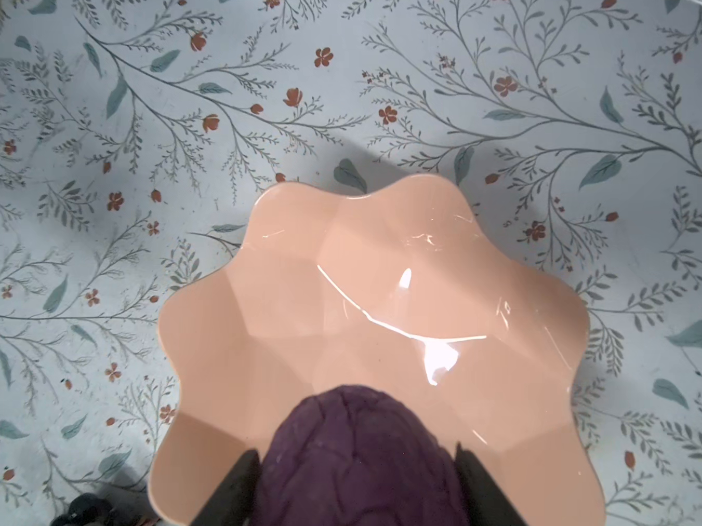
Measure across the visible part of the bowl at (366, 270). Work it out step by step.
True size ≈ 23.8 cm
Edges: (159, 337), (576, 372)
Size in pixels = √((576 - 159)² + (372 - 337)²) = 418 px
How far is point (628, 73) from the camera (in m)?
0.25
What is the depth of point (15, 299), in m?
0.31
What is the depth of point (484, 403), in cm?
22.1
